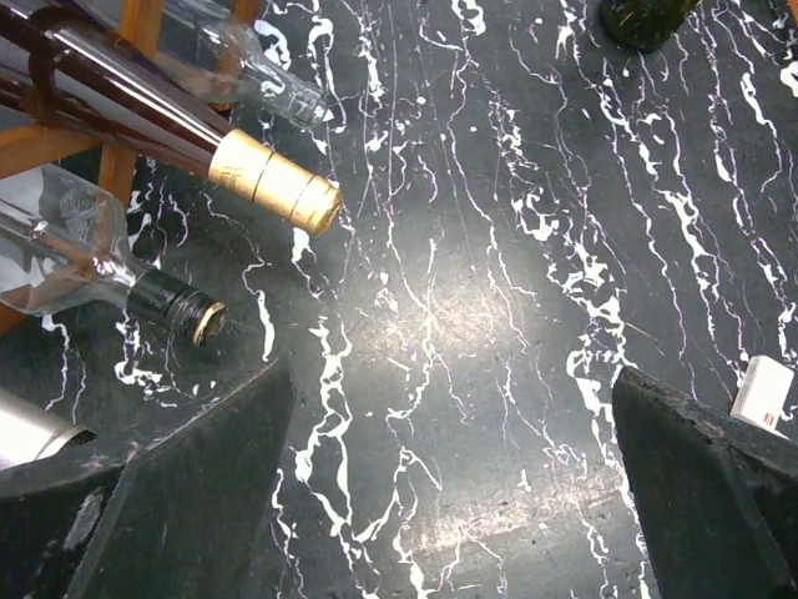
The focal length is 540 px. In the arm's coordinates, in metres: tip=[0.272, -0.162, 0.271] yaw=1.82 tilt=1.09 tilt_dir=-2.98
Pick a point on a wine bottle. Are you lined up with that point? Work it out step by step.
Wine bottle: at (65, 71)
Going straight down, the gripper lands at: (392, 398)
Offset right in the picture: about -0.167 m
Offset up in the picture: about 0.146 m
Picture right, in the arm's axes = (cos(yaw), sin(yaw)) = (cos(1.82), sin(1.82)) = (-0.247, 0.969)
Picture up, in the arm's axes = (-sin(yaw), cos(yaw)) = (-0.969, -0.247)
Move = offset right * picture right + offset up * picture up = -0.167 * (-0.247, 0.969) + 0.146 * (-0.969, -0.247) = (-0.100, -0.198) m
Goal = tip + move = (0.272, -0.162) + (-0.100, -0.198) = (0.172, -0.360) m
Length of the move = sqrt((-0.100)^2 + (-0.198)^2) = 0.222 m
Lined up (within 0.02 m)? 0.222 >= 0.02, so no
